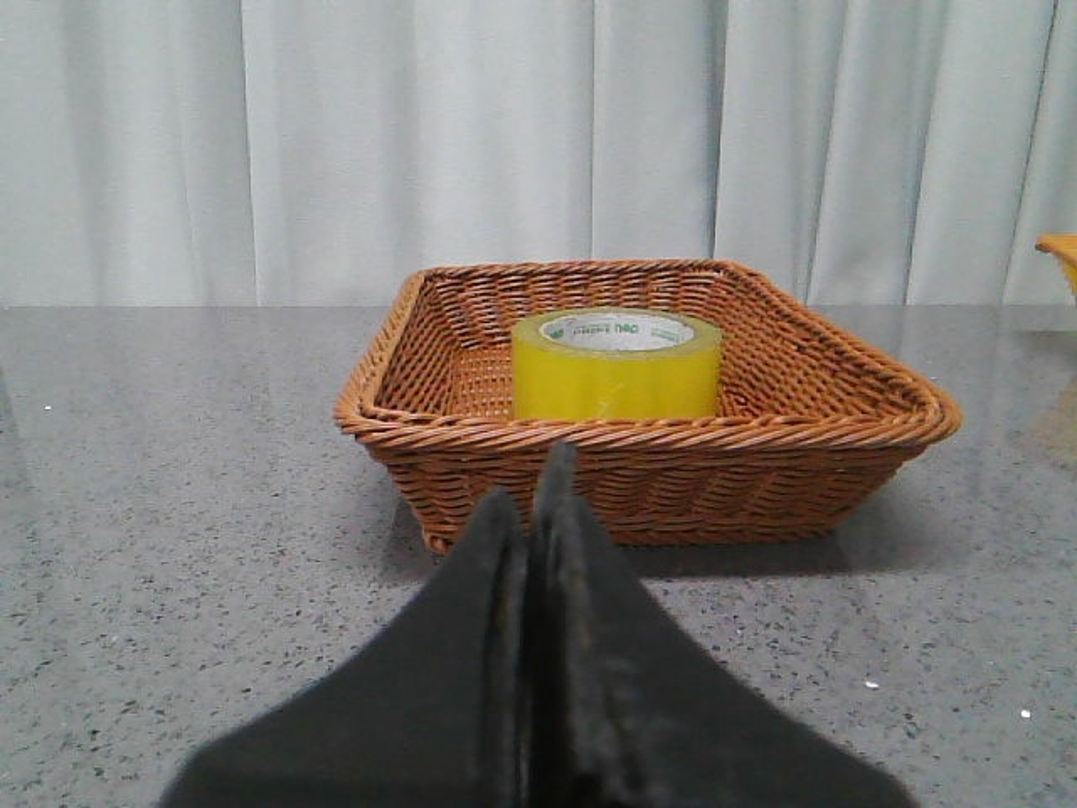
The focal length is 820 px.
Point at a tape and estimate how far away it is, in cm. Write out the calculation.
Position in the image: (584, 362)
Edge pixels: (514, 365), (719, 361)
Size in pixels = √((719 - 514)² + (365 - 361)²) = 205 px
Physical size ≈ 10.3 cm
Depth = focal length · physical size / size in pixels = 820 · 10.3 / 205 = 41.2 cm
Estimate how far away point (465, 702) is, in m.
0.07
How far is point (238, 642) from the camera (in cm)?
28.5
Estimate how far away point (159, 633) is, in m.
0.29
